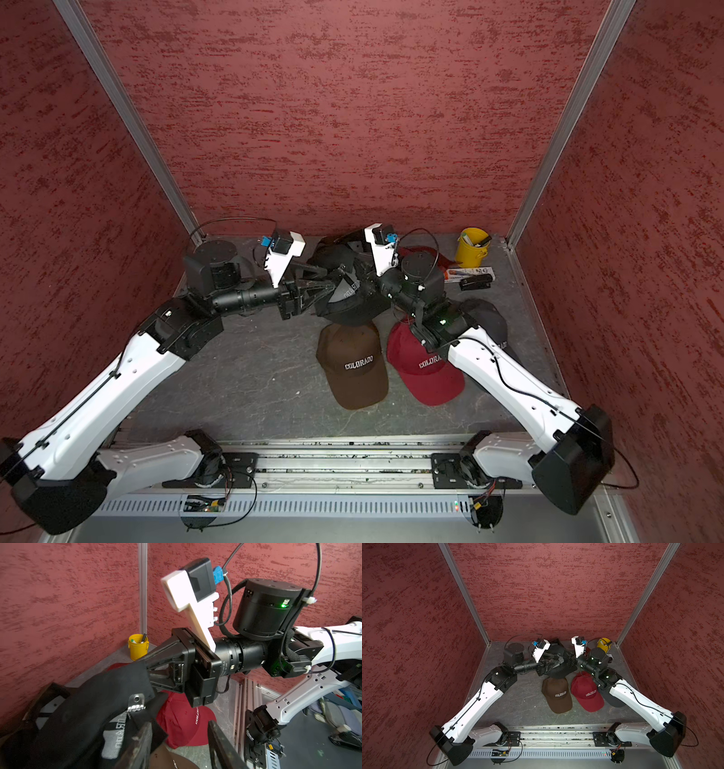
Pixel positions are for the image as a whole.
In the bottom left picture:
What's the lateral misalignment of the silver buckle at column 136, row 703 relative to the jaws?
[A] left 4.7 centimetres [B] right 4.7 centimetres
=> [A]
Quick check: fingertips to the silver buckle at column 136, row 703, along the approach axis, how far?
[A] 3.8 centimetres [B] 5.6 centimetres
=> [A]
